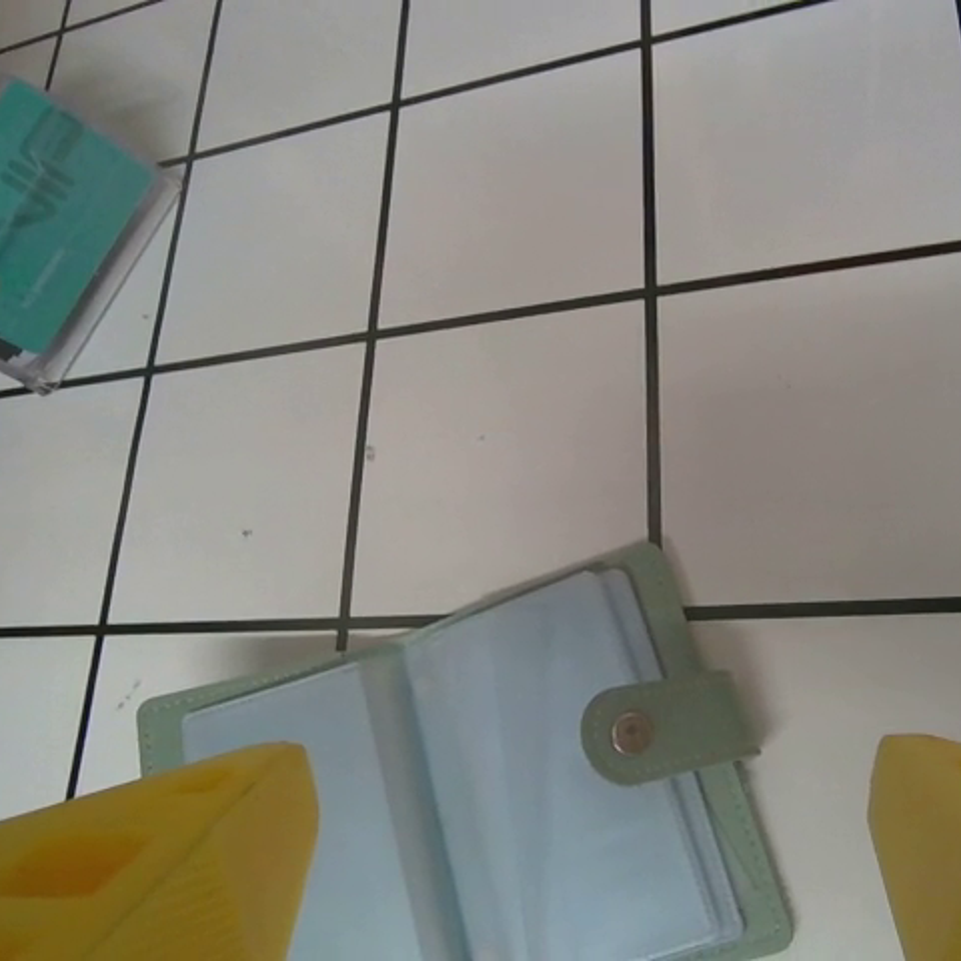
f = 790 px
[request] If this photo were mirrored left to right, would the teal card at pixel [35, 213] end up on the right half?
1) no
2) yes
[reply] 2)
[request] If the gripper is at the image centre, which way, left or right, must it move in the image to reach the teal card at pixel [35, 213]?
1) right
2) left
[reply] 2)
